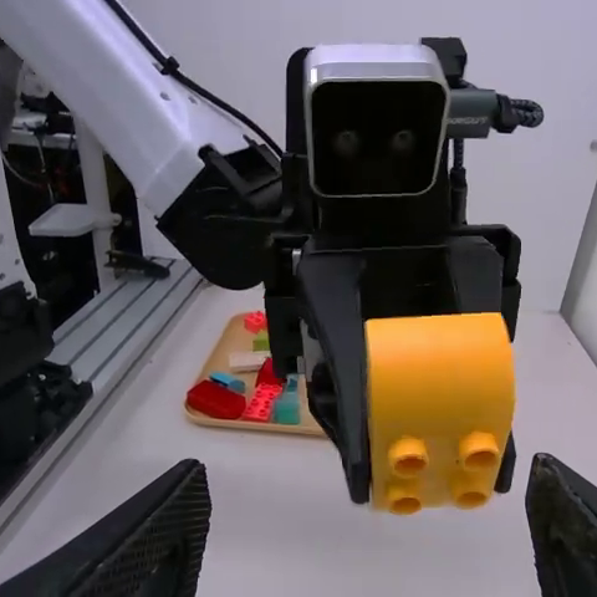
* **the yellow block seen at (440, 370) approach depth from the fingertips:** 18mm
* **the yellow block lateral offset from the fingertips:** right by 16mm
